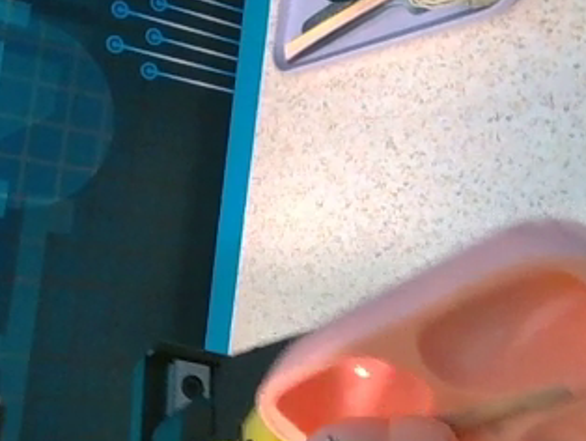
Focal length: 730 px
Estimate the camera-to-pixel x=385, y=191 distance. 526 mm
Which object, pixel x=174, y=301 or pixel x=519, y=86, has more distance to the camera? pixel x=174, y=301
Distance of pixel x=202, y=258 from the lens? 770 mm
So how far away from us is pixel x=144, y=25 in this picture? 748 mm
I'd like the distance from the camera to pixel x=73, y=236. 703 mm
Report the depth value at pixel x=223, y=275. 754 mm
